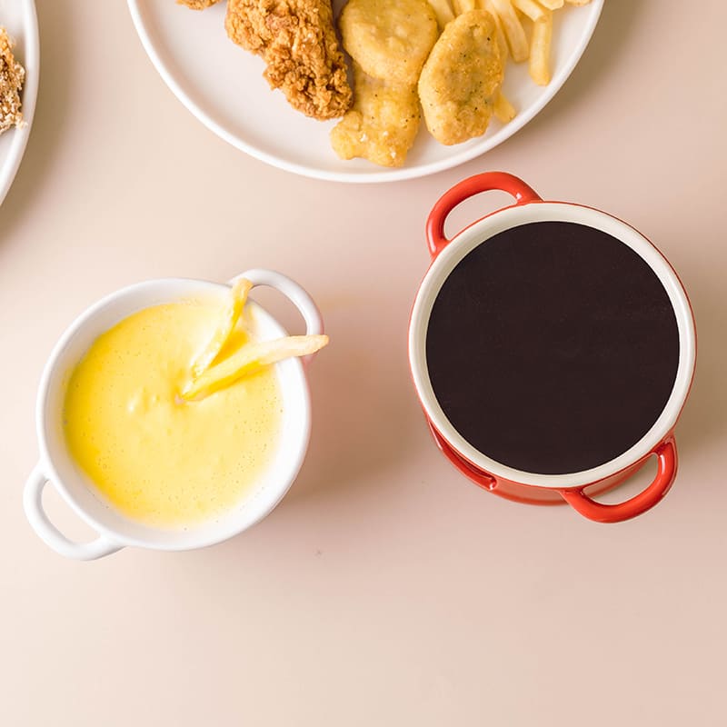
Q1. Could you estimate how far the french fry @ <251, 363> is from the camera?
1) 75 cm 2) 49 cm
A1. 2) 49 cm

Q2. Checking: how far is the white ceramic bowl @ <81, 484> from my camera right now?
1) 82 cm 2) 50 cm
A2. 2) 50 cm

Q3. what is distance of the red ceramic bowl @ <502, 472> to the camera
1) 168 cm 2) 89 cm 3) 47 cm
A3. 3) 47 cm

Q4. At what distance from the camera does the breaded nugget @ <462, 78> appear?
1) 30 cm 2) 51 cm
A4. 2) 51 cm

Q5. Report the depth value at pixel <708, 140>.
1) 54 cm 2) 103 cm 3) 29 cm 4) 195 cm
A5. 1) 54 cm

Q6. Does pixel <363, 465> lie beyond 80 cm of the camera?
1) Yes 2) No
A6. 2) No

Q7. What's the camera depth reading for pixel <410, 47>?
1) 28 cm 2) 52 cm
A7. 2) 52 cm

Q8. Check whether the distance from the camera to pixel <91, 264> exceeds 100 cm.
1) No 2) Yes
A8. 1) No

